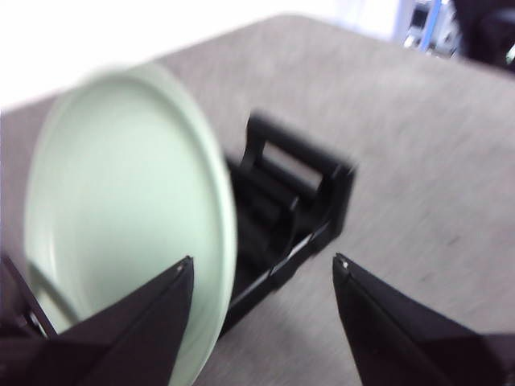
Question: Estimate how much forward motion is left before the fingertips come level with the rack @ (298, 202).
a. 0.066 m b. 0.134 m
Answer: b

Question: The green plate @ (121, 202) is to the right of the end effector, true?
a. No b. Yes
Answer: a

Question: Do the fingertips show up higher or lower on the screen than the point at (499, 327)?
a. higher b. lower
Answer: a

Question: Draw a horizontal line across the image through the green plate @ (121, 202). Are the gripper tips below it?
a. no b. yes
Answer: b

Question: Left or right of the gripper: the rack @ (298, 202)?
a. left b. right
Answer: b

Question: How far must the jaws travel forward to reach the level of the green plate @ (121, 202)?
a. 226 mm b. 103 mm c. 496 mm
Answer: b

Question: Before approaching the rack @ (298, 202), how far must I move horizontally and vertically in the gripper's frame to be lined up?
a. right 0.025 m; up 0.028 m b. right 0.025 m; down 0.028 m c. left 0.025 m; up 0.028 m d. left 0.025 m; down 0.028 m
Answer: b

